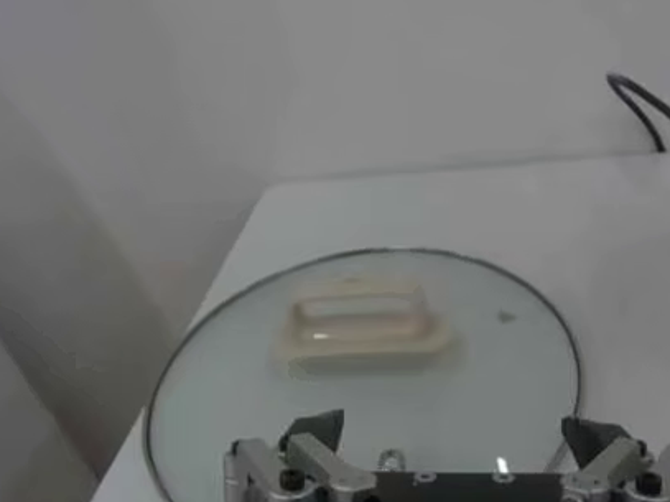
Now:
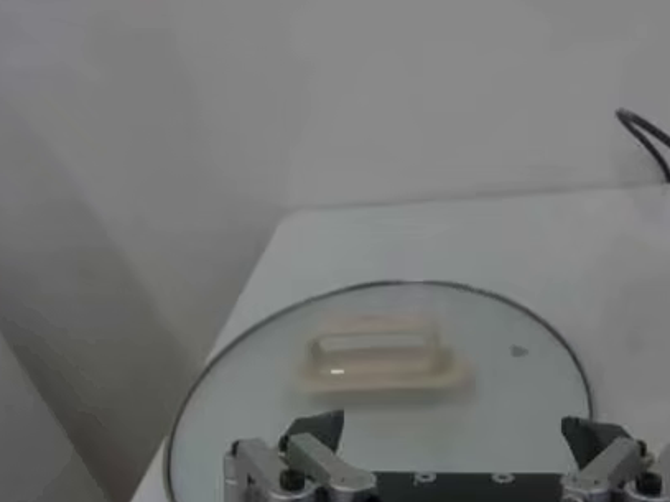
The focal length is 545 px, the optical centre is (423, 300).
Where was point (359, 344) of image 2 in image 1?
[343, 309]
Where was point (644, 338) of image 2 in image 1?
[633, 304]
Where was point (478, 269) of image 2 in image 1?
[465, 236]
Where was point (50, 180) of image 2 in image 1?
[22, 147]
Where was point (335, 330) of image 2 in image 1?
[317, 293]
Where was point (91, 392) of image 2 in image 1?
[72, 368]
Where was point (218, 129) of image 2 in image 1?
[197, 93]
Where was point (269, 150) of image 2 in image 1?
[250, 116]
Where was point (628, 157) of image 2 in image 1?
[617, 124]
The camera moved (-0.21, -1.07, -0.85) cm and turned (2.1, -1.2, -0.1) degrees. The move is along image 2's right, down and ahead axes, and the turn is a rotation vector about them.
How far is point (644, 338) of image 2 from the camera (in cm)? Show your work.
Match in image 1: (633, 304)
Lens distortion: small
Without the rotation = (633, 304) rotated by (-2.1, 1.2, 0.1) degrees = (646, 324)
Disparity in y = 324 - 338 = -14 px
Pixels from centre = 324 - 300 = 24 px
Depth = (focal length × move down - pixels from centre × move ahead) / disparity = (545 × (-1.07) - 24 × (-0.85)) / (-14) = (-583.15 - (-20.4)) / (-14) = -562.75 / (-14) = 40.2 cm
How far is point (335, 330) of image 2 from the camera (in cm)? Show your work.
Match in image 1: (317, 293)
Lens distortion: small
Without the rotation = (317, 293) rotated by (-2.1, 1.2, 0.1) degrees = (329, 313)
Disparity in y = 313 - 330 = -17 px
Pixels from centre = 313 - 300 = 13 px
Depth = (focal length × move down - pixels from centre × move ahead) / disparity = (545 × (-1.07) - 13 × (-0.85)) / (-17) = (-583.15 - (-11.05)) / (-17) = -572.1 / (-17) = 33.7 cm
